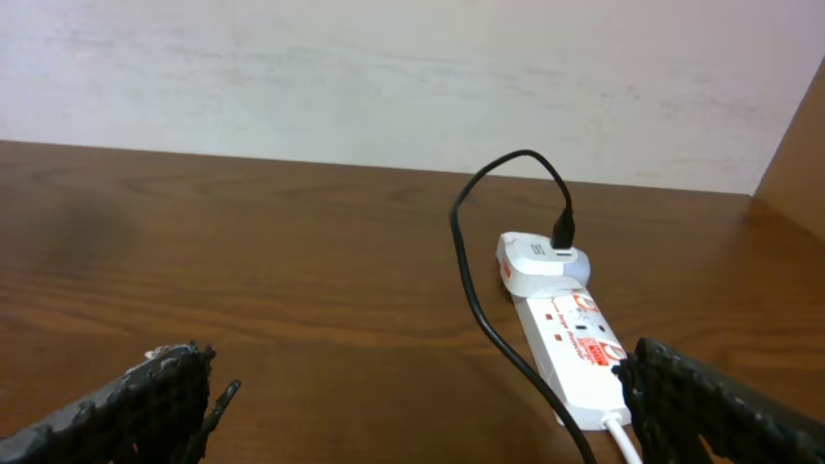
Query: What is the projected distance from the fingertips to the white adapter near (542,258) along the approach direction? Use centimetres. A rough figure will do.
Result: Approx. 23 cm.
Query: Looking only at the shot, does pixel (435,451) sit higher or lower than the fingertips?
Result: Pixel (435,451) is lower in the shot.
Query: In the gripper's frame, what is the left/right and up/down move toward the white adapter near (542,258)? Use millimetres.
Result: Go 109 mm to the right and 94 mm down.
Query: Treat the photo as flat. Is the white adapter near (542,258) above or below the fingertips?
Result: The white adapter near (542,258) appears above the fingertips in the photo.
